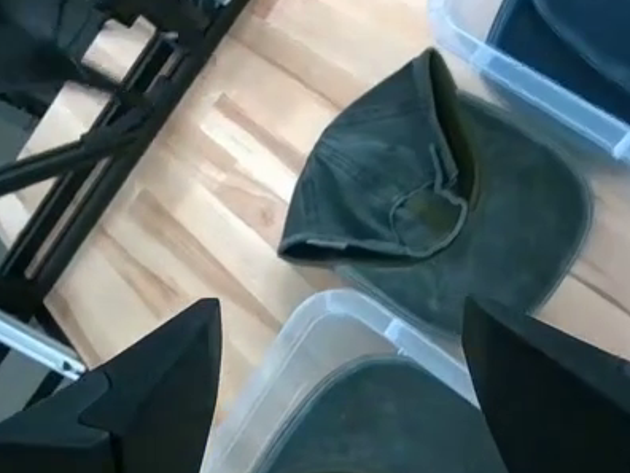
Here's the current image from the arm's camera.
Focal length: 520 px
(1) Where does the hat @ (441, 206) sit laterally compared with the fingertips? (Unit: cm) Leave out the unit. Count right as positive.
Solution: +9.8
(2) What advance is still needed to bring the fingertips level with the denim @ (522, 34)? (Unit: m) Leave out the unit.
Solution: 0.240
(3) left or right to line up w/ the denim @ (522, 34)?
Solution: right
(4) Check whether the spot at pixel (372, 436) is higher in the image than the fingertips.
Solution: no
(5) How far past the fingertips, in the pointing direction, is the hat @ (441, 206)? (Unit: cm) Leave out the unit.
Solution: 29.3
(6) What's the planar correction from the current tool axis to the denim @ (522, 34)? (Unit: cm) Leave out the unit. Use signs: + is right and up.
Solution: (+12.3, +6.0)
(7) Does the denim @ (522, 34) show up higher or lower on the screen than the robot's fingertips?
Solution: higher
